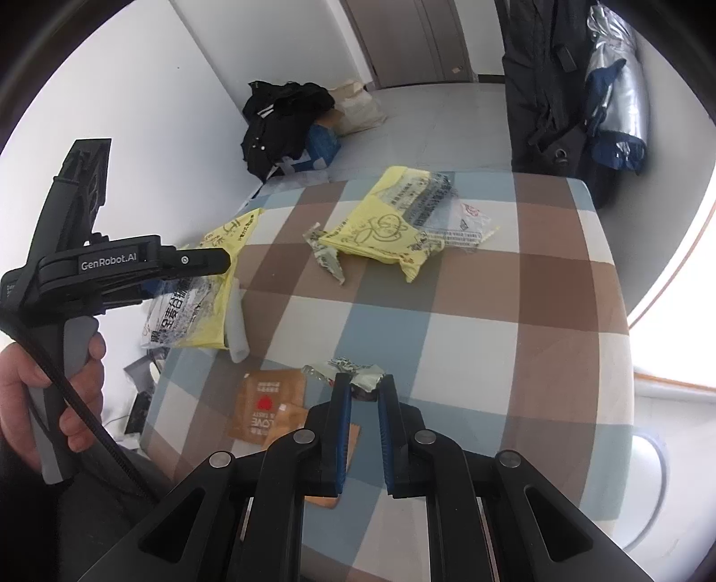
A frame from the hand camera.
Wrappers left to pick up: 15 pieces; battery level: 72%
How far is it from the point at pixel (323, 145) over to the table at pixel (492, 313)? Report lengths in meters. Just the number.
1.306
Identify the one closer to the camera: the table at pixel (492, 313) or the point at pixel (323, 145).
table
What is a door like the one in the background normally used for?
A door is used to enter or leave a room and to close it off.
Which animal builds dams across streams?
The beaver
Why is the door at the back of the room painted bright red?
The door at the back is actually a greyish brown, not bright red.
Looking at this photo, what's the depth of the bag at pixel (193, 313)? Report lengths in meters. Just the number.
0.168
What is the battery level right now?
The battery level is 72%.
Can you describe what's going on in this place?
A gripper is holding a crumpled, shiny scrap over a table with a checked cover, where yellow and brown packets are lying around. On the left, a hand holds another black and grey gripper device near one of the yellow packets. Behind the table there is a pale floor with dark items piled by the wall.
